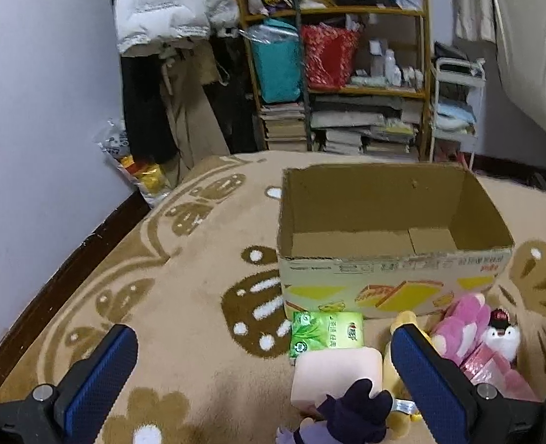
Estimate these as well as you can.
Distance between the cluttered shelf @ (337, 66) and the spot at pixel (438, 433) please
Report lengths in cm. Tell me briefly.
Somewhere around 115.7 centimeters.
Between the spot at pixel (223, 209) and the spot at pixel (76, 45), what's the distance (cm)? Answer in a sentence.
It's about 106.3 centimeters.
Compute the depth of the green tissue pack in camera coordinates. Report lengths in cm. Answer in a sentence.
I'd say 27.9 centimeters.
